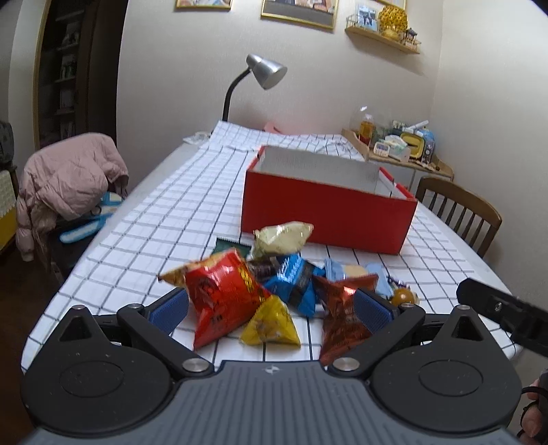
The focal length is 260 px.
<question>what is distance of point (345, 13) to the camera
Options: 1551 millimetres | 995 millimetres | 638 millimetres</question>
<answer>995 millimetres</answer>
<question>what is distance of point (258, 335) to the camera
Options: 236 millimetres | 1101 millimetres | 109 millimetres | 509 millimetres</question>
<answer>236 millimetres</answer>
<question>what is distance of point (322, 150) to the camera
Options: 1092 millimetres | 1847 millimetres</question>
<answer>1092 millimetres</answer>
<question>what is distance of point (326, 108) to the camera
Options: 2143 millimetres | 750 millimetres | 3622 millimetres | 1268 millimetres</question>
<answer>1268 millimetres</answer>
